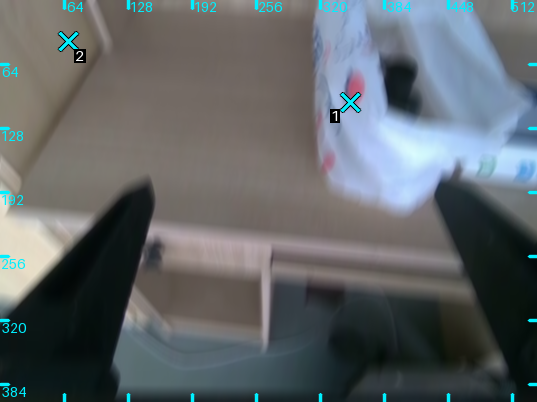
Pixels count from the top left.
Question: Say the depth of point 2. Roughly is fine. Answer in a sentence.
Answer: The depth is 54 cm.

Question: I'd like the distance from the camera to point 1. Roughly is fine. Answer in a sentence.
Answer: I'd estimate 34 cm.

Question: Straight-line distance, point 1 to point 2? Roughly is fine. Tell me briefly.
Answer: Roughly 45 cm.

